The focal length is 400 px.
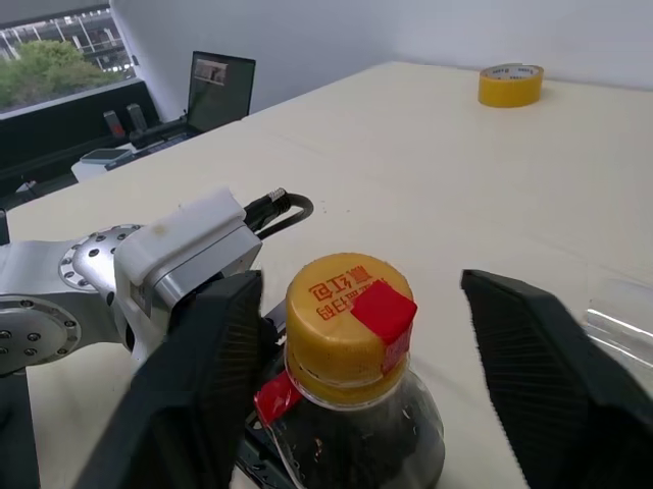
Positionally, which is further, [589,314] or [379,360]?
[589,314]

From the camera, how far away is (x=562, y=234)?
1.172 ft

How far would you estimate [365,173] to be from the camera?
1.660ft

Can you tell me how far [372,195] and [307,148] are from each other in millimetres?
183

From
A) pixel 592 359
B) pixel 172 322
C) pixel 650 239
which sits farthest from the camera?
pixel 650 239

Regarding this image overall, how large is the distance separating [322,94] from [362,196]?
0.429 metres

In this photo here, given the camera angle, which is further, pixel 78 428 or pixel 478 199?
pixel 478 199

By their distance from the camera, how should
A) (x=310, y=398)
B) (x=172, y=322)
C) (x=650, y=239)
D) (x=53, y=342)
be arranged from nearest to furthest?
(x=310, y=398) < (x=172, y=322) < (x=53, y=342) < (x=650, y=239)

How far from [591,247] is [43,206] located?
706 millimetres

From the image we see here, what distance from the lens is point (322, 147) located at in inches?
23.44

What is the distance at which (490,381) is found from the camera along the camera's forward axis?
9.0 cm

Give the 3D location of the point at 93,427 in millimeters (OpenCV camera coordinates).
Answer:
(-159, 128, 279)

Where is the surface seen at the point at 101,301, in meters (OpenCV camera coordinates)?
(-0.117, 0.030, 0.212)

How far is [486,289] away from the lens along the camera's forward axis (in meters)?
0.093

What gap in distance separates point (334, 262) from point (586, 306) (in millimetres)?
271

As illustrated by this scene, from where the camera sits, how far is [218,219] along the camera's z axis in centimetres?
13.7

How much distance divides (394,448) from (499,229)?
319 millimetres

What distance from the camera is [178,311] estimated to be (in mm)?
134

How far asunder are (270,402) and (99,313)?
0.153m

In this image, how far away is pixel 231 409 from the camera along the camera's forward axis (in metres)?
0.074

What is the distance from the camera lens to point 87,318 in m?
0.218

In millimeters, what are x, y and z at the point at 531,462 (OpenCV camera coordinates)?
(38, 40, 73)
